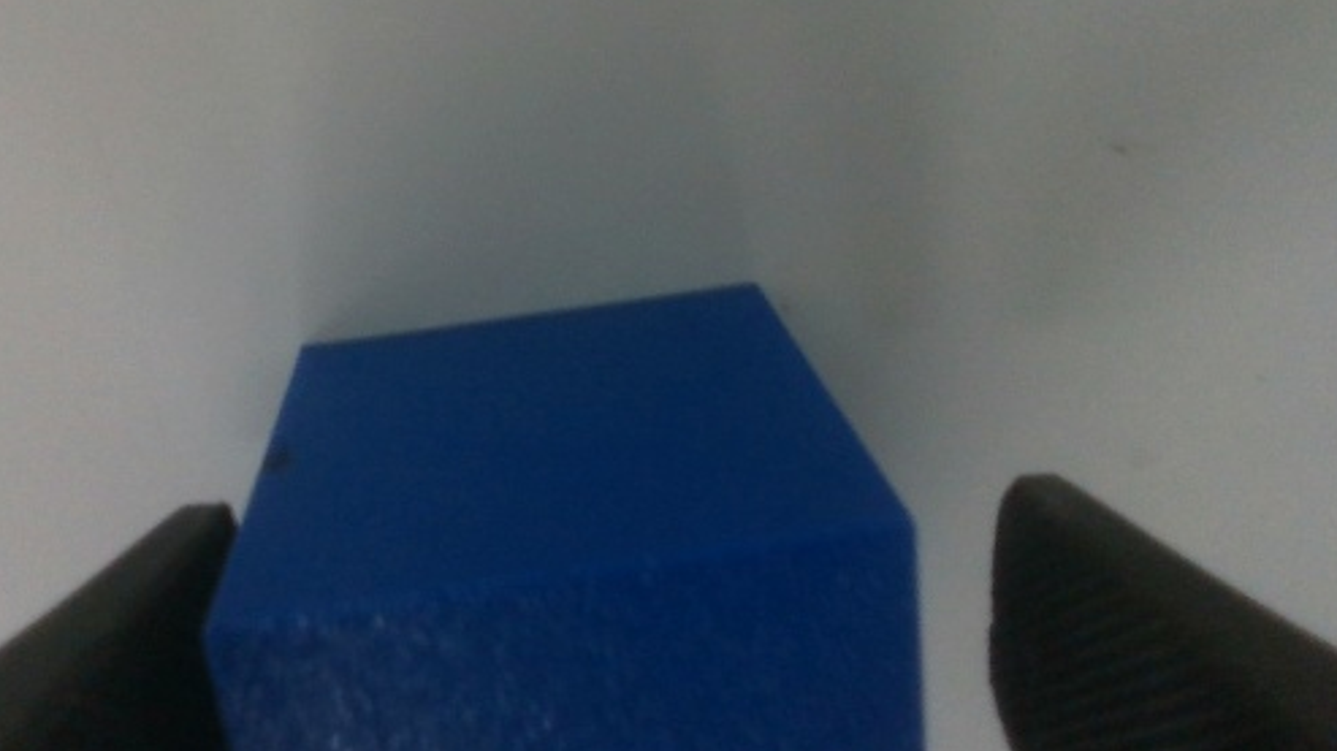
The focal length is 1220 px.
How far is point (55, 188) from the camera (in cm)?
12.1
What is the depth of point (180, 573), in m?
0.103
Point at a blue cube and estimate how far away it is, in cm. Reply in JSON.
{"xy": [576, 557], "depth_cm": 9.2}
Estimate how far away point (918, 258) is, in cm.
13.3
